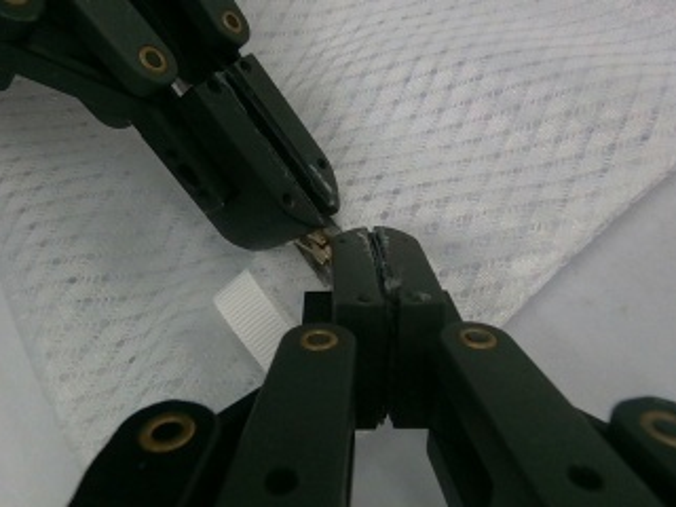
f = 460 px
- Depth of the short white ribbed strip at pixel 250,307 from the viewer? Give it in cm. Digits only.
= 9.9
- What's the distance to the surface at 115,102 from the camera position? Give it in cm. Digits only.
= 8.6
- Give the depth of the surface at 28,167 relative to the camera. Give it in cm. Digits only.
= 13.7
- i need the depth for the surface at 89,94
Give it in cm. Digits only.
= 8.4
- Tell me the distance between the camera and the surface at 491,353. Give it in cm. Digits only.
= 6.1
